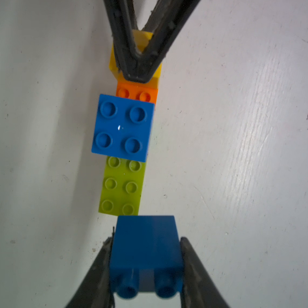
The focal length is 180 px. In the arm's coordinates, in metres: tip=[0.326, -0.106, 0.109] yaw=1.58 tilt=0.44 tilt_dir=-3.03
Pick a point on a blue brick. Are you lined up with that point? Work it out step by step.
Blue brick: at (145, 253)
Spot straight below the gripper: (148, 246)
Offset right in the image ≈ 0.000 m
Offset up in the image ≈ 0.006 m, after correcting for the viewing angle (in raw pixels, the point is below the landing spot)
Image right, in the arm's axes = (cos(yaw), sin(yaw)) = (cos(1.58), sin(1.58)) = (-0.009, 1.000)
Image up, in the arm's axes = (-sin(yaw), cos(yaw)) = (-1.000, -0.009)
Move = offset right × image right + offset up × image up = 0.000 × (-0.009, 1.000) + 0.006 × (-1.000, -0.009) = (-0.006, 0.000) m
Goal = tip + move = (0.326, -0.106) + (-0.006, 0.000) = (0.320, -0.106) m
Distance to move = √((-0.006)² + 0.000²) = 0.006 m
Lined up (within 0.02 m)? 0.006 < 0.02, so yes
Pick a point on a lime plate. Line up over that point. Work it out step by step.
Lime plate: at (122, 186)
Spot straight below the gripper: (148, 246)
Offset right in the image ≈ -0.021 m
Offset up in the image ≈ 0.018 m
Image right, in the arm's axes = (cos(yaw), sin(yaw)) = (cos(1.58), sin(1.58)) = (-0.009, 1.000)
Image up, in the arm's axes = (-sin(yaw), cos(yaw)) = (-1.000, -0.009)
Move = offset right × image right + offset up × image up = -0.021 × (-0.009, 1.000) + 0.018 × (-1.000, -0.009) = (-0.018, -0.021) m
Goal = tip + move = (0.326, -0.106) + (-0.018, -0.021) = (0.308, -0.127) m
Distance to move = √((-0.018)² + (-0.021)²) = 0.028 m
Already lined up (within 0.02 m)? 0.028 ≥ 0.02, so no
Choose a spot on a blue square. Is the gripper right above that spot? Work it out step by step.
Blue square: at (123, 128)
Spot straight below the gripper: (148, 246)
Offset right in the image ≈ -0.016 m
Offset up in the image ≈ 0.059 m
Image right, in the arm's axes = (cos(yaw), sin(yaw)) = (cos(1.58), sin(1.58)) = (-0.009, 1.000)
Image up, in the arm's axes = (-sin(yaw), cos(yaw)) = (-1.000, -0.009)
Move = offset right × image right + offset up × image up = -0.016 × (-0.009, 1.000) + 0.059 × (-1.000, -0.009) = (-0.059, -0.017) m
Goal = tip + move = (0.326, -0.106) + (-0.059, -0.017) = (0.267, -0.123) m
Distance to move = √((-0.059)² + (-0.017)²) = 0.061 m
Lined up (within 0.02 m)? 0.061 ≥ 0.02, so no
